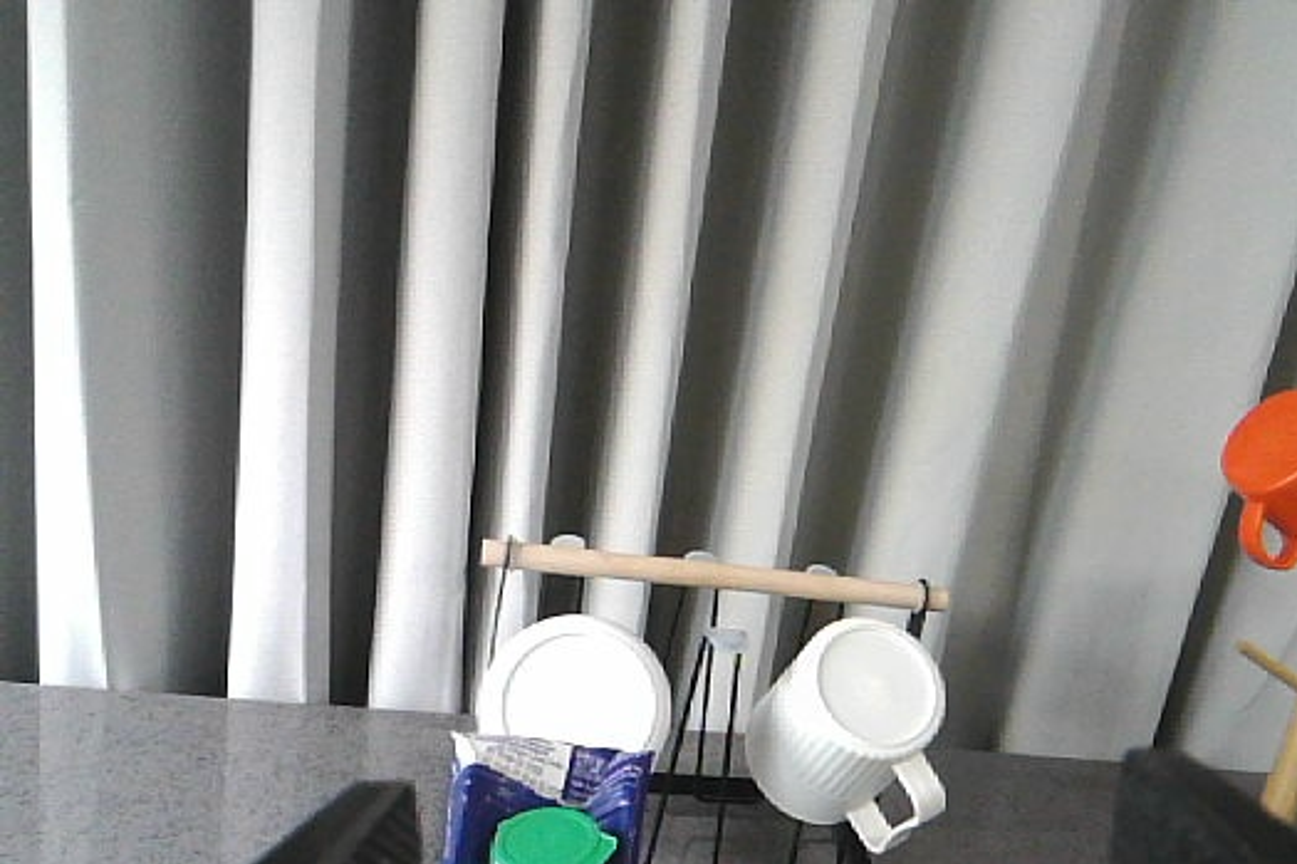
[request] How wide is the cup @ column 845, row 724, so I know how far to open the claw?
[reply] It's about 102 mm across.
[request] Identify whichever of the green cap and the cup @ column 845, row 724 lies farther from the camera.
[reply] The cup, by depth.
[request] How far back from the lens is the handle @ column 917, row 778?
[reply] The camera is 592 mm from the handle @ column 917, row 778.
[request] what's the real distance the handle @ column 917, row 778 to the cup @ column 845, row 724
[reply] Close to 45 mm.
